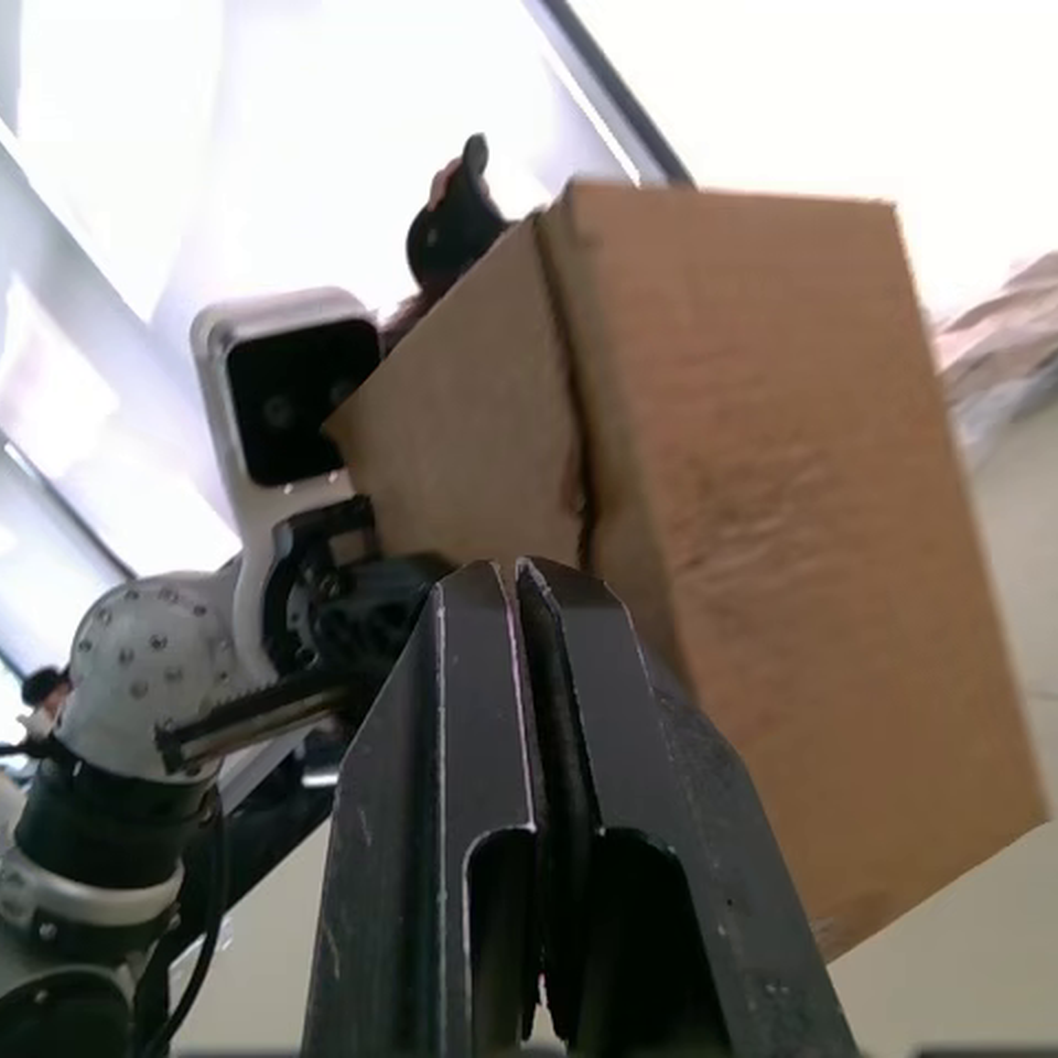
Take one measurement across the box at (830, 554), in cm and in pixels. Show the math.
True size ≈ 10.6 cm
Opposite edges: (497, 246), (1026, 736)
Apparent size = √((1026 - 497)² + (736 - 246)²) = 721 px
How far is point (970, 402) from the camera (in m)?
0.519
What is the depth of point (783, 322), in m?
0.117
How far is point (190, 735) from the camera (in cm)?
19.9
